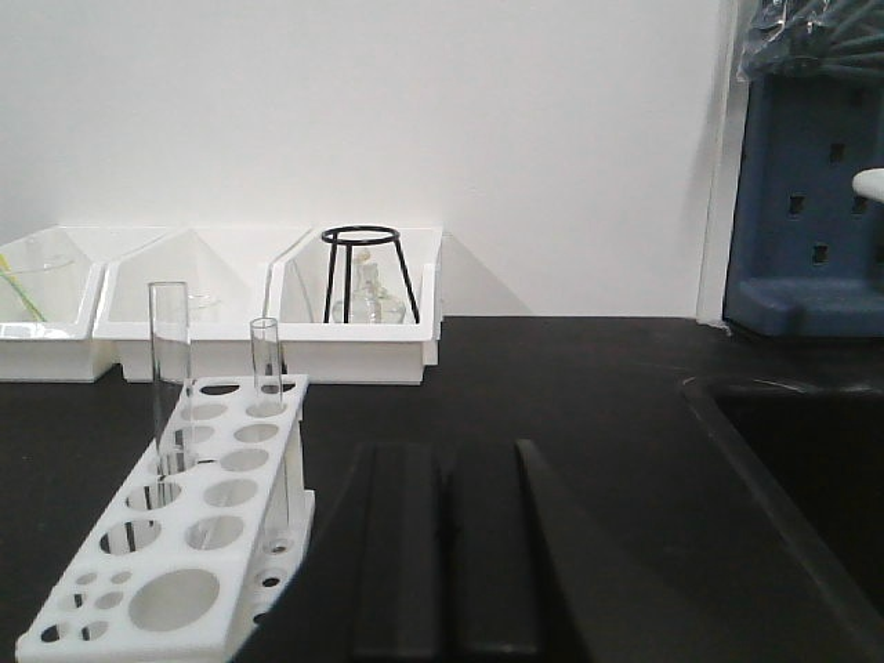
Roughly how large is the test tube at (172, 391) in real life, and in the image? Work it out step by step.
True size ≈ 9.1 cm
Edge pixels: (168, 281), (175, 473)
Size in the image = sqrt((175 - 168)^2 + (473 - 281)^2) = 192 px
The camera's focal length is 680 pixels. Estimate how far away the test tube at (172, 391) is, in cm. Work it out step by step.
Depth = focal length * true size / size in the image = 680 * 9.1 / 192 = 32.2 cm
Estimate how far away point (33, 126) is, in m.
0.808
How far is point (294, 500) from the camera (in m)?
0.420
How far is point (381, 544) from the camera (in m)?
0.084
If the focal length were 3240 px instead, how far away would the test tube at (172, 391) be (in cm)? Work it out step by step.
Depth = focal length * true size / size in the image = 3240 * 9.1 / 192 = 153.6 cm
